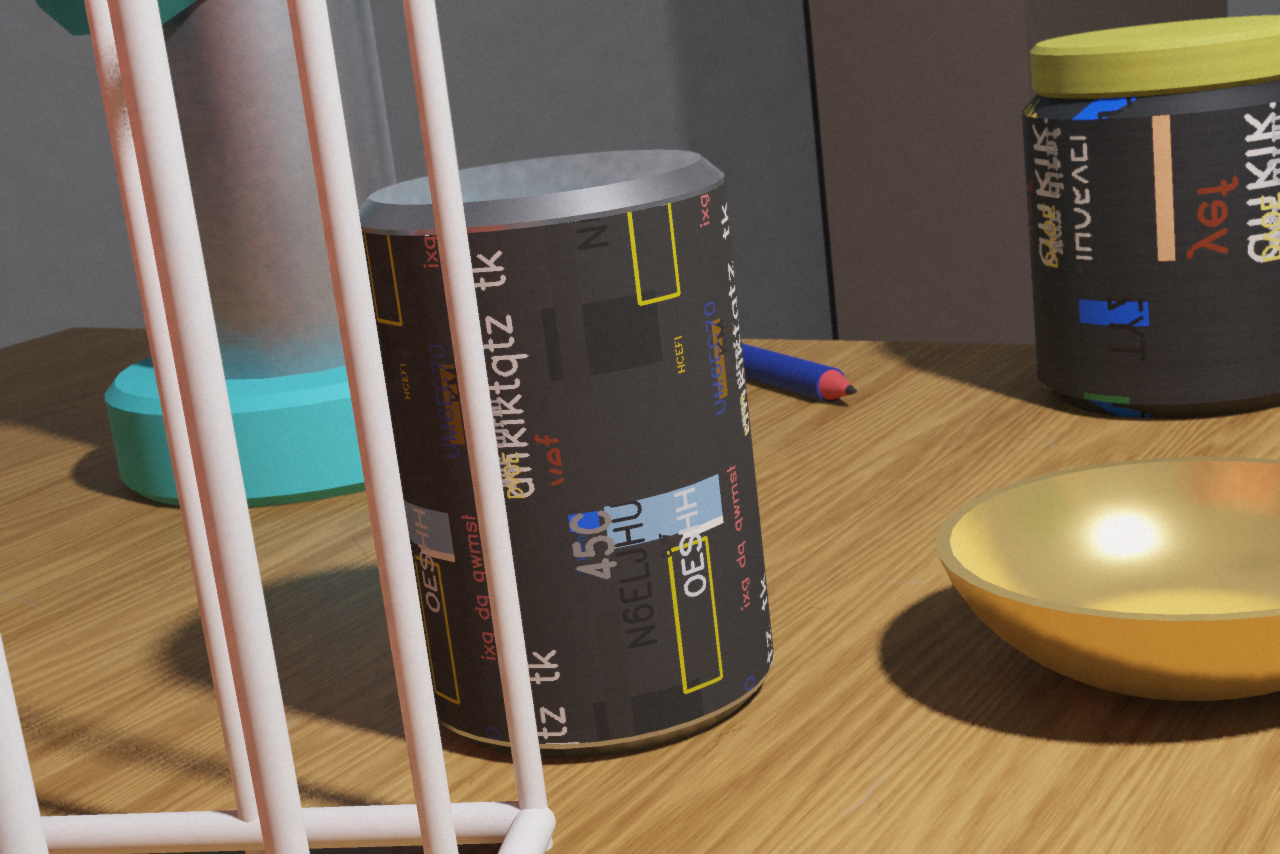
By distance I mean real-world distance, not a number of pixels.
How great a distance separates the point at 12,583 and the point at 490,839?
0.244 meters

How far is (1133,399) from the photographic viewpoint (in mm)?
525

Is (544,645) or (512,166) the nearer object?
(544,645)

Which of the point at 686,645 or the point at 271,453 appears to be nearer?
the point at 686,645

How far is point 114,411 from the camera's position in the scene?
1.864 ft

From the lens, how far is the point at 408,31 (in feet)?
0.912

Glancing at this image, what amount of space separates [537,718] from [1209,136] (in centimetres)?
27.4

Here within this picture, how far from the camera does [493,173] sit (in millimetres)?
364

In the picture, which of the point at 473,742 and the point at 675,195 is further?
the point at 473,742

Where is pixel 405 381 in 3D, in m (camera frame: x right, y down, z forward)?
(-0.044, -0.009, 0.337)

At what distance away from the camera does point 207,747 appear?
37.4 centimetres

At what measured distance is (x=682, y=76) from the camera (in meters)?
3.689

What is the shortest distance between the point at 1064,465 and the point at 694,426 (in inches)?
7.54

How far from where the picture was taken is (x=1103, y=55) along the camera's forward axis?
506mm

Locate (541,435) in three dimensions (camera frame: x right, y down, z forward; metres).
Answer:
(-0.018, 0.002, 0.327)

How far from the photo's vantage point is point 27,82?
10.798 ft

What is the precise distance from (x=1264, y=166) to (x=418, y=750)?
0.346 metres
